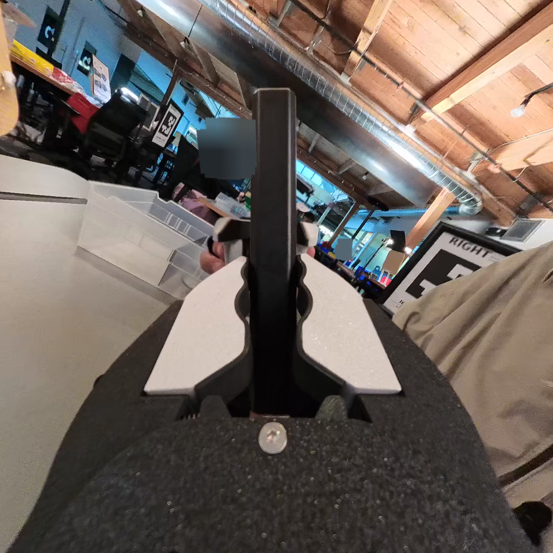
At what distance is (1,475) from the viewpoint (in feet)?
0.430

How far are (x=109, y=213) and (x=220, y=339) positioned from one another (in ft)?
1.198

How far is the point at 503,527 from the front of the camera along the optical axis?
0.134ft

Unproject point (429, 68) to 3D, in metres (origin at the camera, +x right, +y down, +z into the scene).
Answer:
(1.954, -2.653, 2.967)

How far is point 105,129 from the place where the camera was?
2323 millimetres

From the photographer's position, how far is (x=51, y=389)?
0.180 meters

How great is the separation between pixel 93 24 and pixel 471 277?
7.811 meters

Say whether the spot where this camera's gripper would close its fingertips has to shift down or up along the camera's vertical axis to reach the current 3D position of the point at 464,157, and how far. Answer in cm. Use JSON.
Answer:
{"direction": "up", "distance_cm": 189.9}

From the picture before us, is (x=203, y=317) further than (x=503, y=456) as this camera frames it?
No

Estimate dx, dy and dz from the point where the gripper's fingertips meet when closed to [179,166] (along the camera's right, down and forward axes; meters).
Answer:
(-0.817, -0.918, 1.822)

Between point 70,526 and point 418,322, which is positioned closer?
point 70,526

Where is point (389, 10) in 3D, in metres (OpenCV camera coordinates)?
(1.274, -3.002, 2.615)

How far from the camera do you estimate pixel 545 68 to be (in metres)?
2.238

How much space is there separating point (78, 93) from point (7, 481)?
319.1 centimetres

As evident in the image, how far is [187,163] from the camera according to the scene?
6.498ft

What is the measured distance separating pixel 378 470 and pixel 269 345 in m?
0.075

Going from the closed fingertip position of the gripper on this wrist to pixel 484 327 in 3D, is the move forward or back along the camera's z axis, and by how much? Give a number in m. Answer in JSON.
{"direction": "forward", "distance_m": 0.171}

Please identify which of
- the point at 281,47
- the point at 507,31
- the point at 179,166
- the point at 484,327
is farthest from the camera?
the point at 281,47

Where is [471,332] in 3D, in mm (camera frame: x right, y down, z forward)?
(269, 78, 320)

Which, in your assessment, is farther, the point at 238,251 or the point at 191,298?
the point at 238,251

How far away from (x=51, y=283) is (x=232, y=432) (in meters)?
0.334

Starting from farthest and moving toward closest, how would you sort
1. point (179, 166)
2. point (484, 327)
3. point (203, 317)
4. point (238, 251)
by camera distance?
point (179, 166) → point (484, 327) → point (238, 251) → point (203, 317)

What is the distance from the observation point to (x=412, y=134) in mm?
3424

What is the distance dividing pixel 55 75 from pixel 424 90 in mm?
4360

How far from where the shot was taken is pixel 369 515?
1.55 inches

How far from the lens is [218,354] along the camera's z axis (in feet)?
0.233

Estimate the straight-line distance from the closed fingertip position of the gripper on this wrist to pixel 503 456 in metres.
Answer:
0.321
